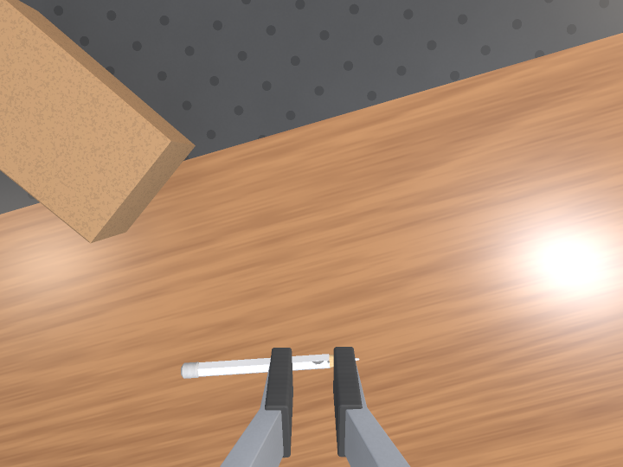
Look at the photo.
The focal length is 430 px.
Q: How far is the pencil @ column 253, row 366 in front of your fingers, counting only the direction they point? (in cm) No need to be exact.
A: roughly 3 cm
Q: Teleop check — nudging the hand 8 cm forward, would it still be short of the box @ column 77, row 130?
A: nope
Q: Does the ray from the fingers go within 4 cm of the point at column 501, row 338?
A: nope
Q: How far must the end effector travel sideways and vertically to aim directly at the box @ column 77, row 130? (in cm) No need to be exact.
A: left 9 cm and up 9 cm
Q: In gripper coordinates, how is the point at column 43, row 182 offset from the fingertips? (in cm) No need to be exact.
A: left 11 cm, up 7 cm and forward 3 cm
